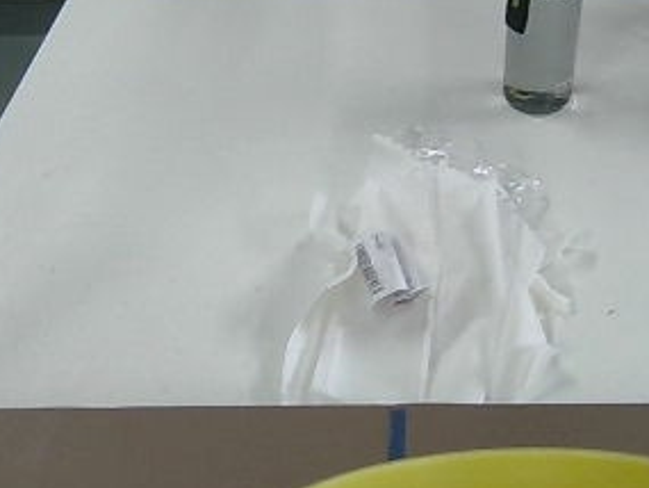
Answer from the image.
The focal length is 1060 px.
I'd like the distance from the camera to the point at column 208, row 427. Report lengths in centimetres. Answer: about 62.7 cm
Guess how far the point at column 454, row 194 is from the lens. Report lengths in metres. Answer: about 0.795 m
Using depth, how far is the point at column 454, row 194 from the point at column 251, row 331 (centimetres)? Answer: about 19.2 cm
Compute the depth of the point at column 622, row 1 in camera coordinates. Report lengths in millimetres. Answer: about 1013 mm
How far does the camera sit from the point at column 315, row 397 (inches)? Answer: about 25.5 in
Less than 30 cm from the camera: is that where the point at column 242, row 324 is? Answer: no
